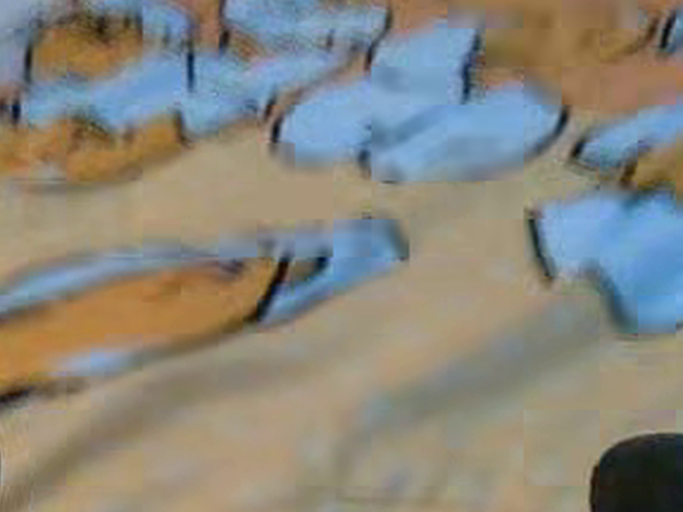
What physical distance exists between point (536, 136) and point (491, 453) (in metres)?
0.267

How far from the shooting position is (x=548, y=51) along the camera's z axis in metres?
0.692

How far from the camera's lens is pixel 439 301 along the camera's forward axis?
16.47 inches

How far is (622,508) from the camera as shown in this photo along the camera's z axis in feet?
0.335

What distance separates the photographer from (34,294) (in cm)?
46.6

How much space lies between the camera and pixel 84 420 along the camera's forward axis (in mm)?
370

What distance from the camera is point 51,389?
38.9 centimetres

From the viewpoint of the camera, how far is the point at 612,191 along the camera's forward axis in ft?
1.607

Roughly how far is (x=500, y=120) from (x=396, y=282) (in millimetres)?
192

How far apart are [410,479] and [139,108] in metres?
0.419

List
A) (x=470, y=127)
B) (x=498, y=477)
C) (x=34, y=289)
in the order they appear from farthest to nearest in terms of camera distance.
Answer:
(x=470, y=127), (x=34, y=289), (x=498, y=477)

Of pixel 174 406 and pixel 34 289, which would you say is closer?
pixel 174 406

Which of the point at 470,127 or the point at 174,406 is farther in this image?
the point at 470,127

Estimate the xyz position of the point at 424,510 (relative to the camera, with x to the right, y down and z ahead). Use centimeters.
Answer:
(2.7, 8.5, 31.9)

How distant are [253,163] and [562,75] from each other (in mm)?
210

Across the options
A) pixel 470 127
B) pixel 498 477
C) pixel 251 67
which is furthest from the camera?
pixel 251 67

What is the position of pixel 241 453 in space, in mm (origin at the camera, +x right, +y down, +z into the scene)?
(-36, 72, 344)

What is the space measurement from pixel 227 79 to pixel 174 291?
297mm

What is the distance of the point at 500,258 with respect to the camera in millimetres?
446

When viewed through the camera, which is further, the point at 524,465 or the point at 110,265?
the point at 110,265

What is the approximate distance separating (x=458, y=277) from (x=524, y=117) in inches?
7.27

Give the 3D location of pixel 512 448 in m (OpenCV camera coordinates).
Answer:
(0.059, 0.068, 0.340)

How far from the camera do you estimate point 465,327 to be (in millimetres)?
401
